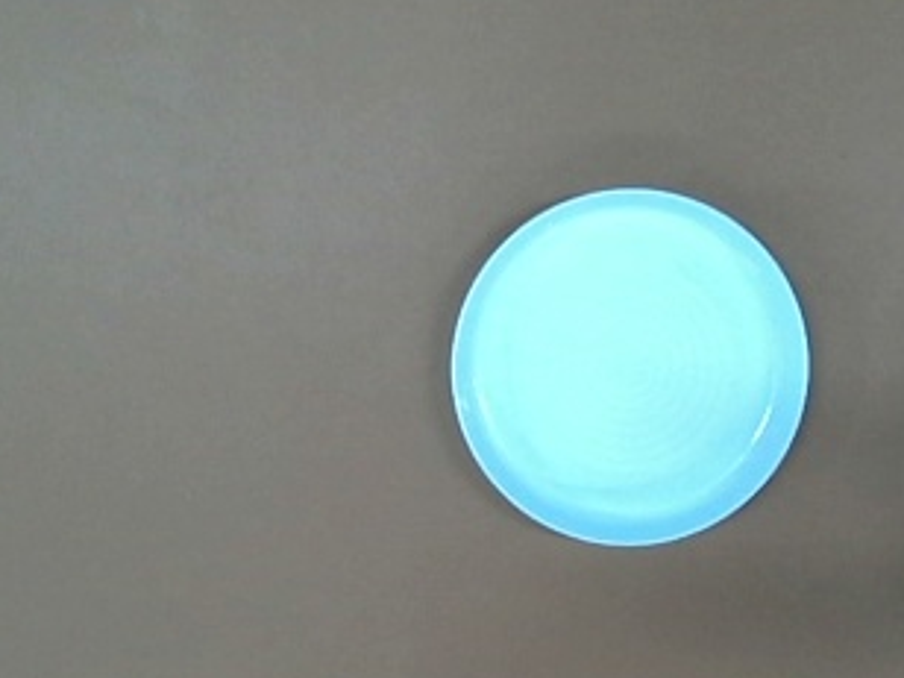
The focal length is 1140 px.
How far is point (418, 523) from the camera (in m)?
0.62
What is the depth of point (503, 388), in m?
0.61
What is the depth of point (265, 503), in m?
0.62
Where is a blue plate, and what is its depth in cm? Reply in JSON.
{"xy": [629, 356], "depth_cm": 60.6}
